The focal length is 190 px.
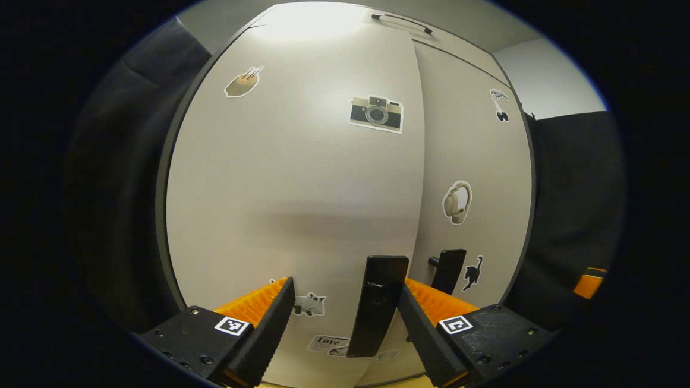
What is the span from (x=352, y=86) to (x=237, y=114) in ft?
0.391

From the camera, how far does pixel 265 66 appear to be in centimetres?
15.8

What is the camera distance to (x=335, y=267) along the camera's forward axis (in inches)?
5.89

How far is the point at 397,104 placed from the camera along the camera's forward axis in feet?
0.551

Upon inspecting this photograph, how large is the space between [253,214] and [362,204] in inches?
3.66

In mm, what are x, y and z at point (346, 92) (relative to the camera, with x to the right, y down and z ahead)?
(2, -113, 163)

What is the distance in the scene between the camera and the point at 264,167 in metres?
0.150

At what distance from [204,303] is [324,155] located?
8.71 inches

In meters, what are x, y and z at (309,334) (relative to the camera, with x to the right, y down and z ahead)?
(-0.036, 0.163, 0.141)

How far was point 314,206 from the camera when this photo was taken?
0.152 metres

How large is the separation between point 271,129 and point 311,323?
21.2cm

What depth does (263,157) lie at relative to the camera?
0.494ft

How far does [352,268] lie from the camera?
151 mm

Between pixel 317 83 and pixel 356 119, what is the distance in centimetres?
6.3

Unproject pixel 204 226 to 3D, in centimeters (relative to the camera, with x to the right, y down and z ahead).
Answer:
(-13.1, 3.3, 14.0)

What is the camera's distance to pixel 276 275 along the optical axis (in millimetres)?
144

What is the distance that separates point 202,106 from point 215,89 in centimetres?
2.9

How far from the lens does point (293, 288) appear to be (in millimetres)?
141
